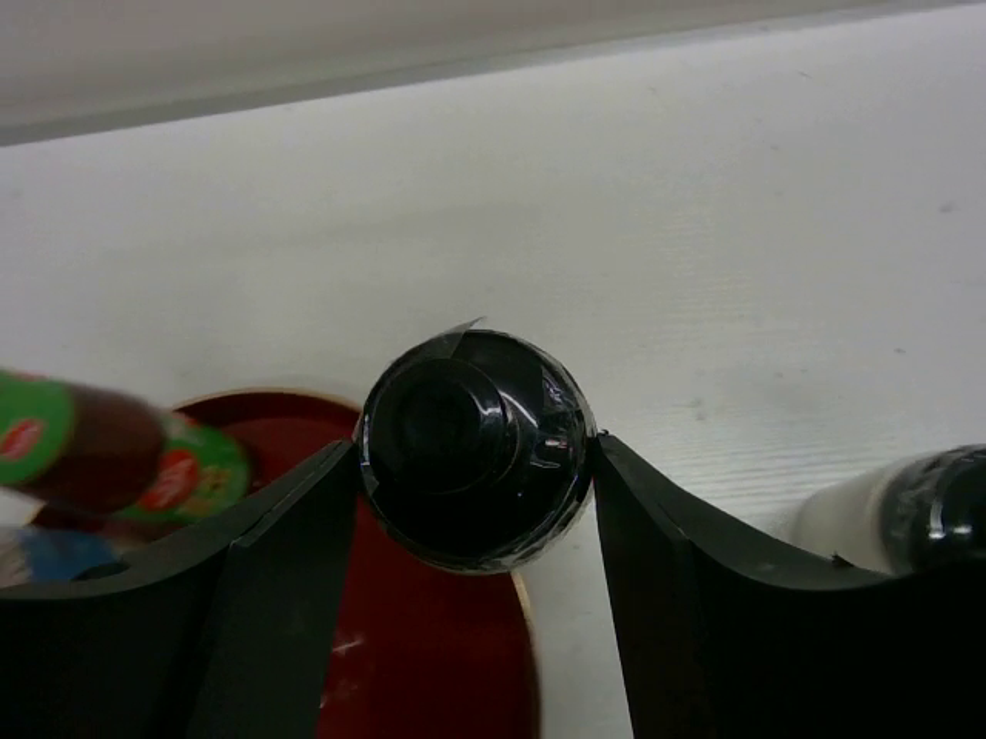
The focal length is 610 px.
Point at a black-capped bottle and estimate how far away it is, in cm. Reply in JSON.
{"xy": [461, 430], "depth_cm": 12.2}
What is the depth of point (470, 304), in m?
0.352
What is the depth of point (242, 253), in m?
0.390
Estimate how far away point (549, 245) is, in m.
0.357
